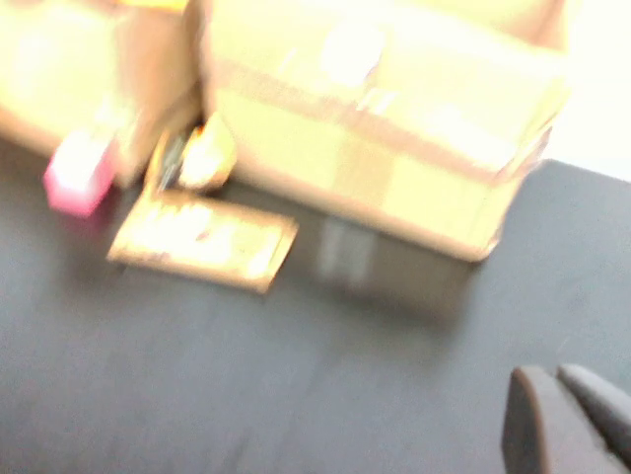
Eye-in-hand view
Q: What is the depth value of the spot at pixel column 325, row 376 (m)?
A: 0.447 m
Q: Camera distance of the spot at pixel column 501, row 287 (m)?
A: 0.527 m
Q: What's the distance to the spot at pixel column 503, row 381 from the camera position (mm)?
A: 461 mm
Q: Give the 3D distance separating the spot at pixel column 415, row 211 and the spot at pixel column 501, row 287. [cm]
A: 10.0 cm
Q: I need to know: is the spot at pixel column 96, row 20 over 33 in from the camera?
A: Nope
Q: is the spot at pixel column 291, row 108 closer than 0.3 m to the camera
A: Nope
